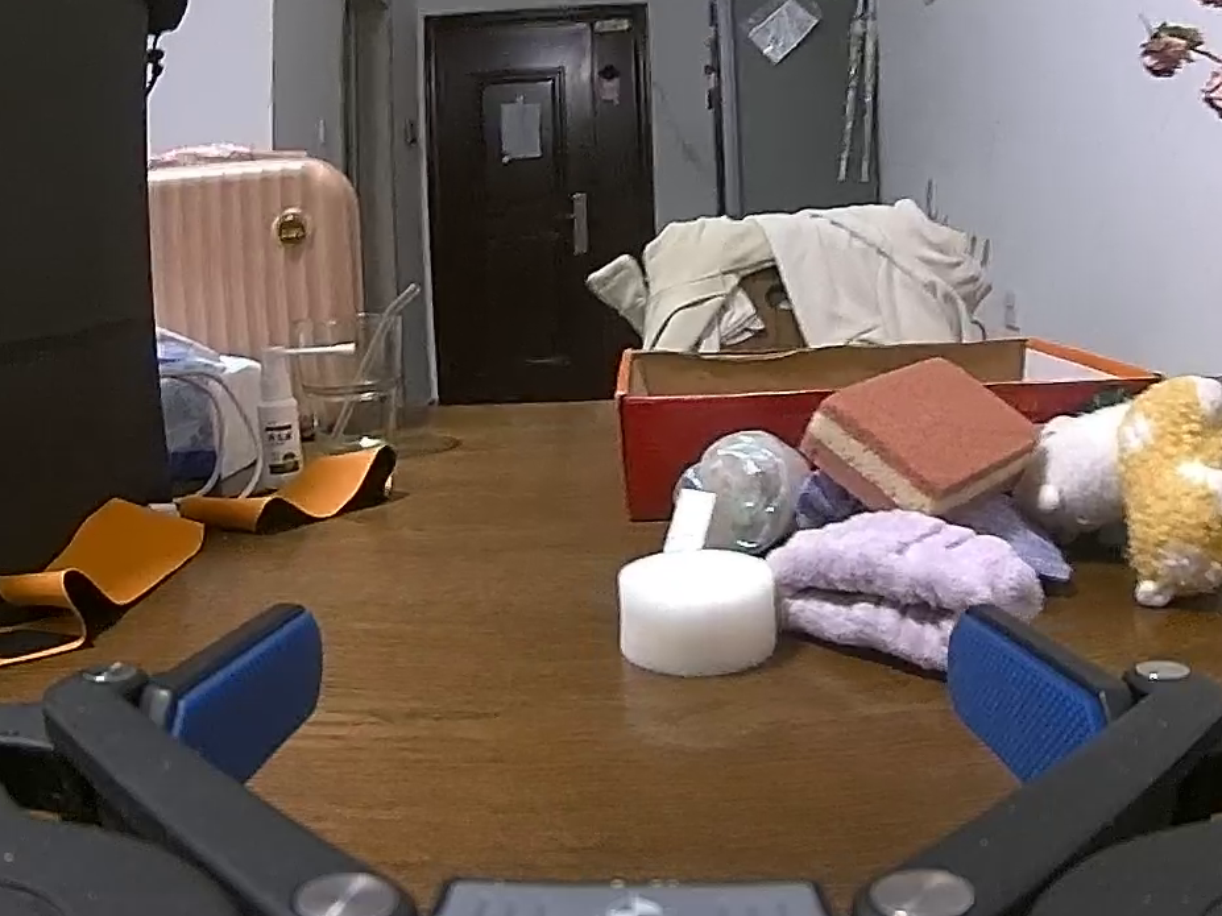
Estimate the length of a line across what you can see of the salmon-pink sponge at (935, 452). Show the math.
Physical span ~ 7.9 cm
Endpoints: (849, 387), (989, 493)
Span in the image = sqrt((989 - 849)**2 + (493 - 387)**2) = 176 px
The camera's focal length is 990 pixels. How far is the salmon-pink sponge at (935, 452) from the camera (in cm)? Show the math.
Depth = focal length * physical span / span in the image = 990 * 7.9 / 176 = 44.4 cm
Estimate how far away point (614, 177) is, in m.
5.11
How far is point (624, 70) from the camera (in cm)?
502.5
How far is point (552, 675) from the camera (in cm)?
35.3
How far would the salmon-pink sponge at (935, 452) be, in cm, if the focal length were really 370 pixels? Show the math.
Depth = focal length * physical span / span in the image = 370 * 7.9 / 176 = 16.6 cm
